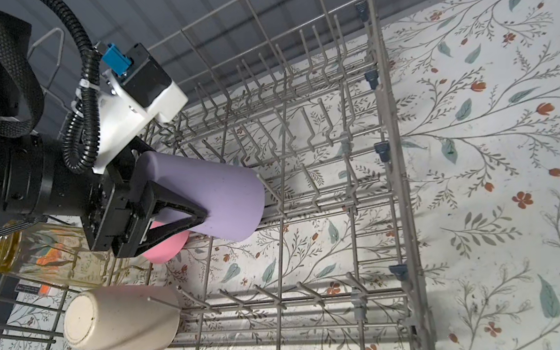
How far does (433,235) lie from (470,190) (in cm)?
6.1

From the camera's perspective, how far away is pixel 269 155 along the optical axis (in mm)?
509

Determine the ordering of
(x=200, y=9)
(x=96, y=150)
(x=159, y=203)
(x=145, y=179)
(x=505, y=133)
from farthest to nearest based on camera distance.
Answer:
1. (x=200, y=9)
2. (x=505, y=133)
3. (x=145, y=179)
4. (x=159, y=203)
5. (x=96, y=150)

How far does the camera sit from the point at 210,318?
0.409 metres

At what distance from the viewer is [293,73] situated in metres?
0.574

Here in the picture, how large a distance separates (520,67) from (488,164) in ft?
0.415

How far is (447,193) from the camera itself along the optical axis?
351 mm

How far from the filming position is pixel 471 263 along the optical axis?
305 millimetres

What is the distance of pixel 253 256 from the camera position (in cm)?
42.7

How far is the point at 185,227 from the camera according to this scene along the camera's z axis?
31.2 cm

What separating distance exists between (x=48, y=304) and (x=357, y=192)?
0.615 meters

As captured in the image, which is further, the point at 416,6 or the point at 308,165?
the point at 416,6

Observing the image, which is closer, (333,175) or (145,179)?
(145,179)

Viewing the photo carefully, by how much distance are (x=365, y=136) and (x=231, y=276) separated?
259mm

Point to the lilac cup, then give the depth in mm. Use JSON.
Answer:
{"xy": [223, 194], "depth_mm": 336}

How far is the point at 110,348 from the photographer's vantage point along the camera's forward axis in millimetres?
310

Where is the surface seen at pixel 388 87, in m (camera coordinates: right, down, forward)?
(0.086, -0.063, 0.257)

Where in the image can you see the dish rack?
(395, 169)

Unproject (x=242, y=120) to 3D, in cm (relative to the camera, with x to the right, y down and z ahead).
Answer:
(-6.7, -8.5, 56.5)
